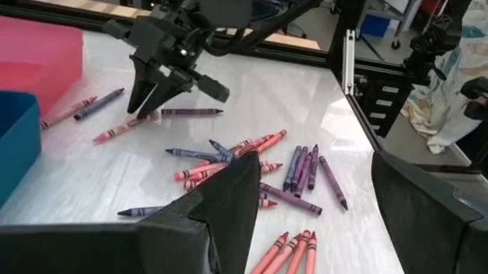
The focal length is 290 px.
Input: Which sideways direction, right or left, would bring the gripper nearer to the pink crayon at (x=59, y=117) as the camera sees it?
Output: Left
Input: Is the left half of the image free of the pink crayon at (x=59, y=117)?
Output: No
